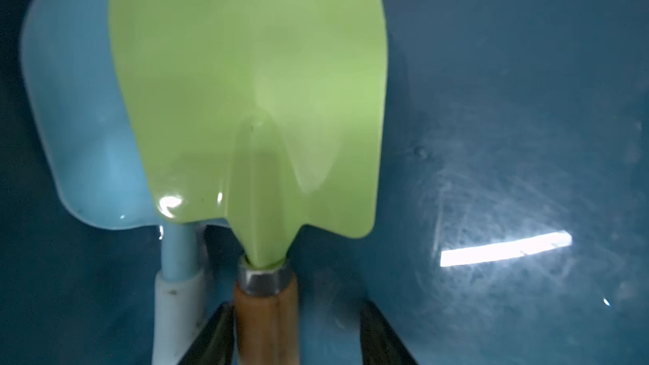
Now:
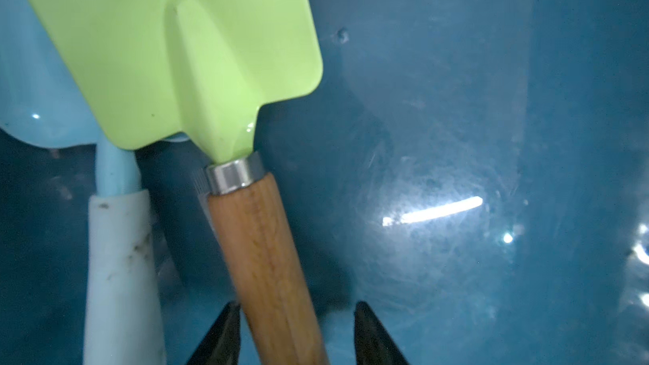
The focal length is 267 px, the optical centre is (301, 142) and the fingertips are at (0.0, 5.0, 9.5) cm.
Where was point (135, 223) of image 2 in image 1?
[195, 303]
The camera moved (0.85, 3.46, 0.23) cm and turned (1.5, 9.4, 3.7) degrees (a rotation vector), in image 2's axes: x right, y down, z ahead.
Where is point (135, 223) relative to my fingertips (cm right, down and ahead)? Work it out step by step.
Same point in image 1: (195, 303)
Lens distortion: small
Corrected for the turn = (195, 303) rotated by (-1.5, -9.4, -3.7) degrees = (150, 335)
Disparity in y = 335 − 223 = 112 px
Pixels from centre = 335 − 142 = 193 px
Depth = (focal length × move down − pixels from centre × move ahead) / disparity = (267 × 3.46 − 193 × 0.23) / 112 = (923.82 − 44.39) / 112 = 879.43 / 112 = 7.9 cm
Right of the camera ≈ -4.9 cm
Down from the camera ≈ 2.2 cm
From the fingertips = (right, down, depth) − fingertips = (-4.9, 2.2, 7.9) − (0.0, 5.0, 9.5) = (-4.9, -2.8, -1.6) cm
Between the fingers? no
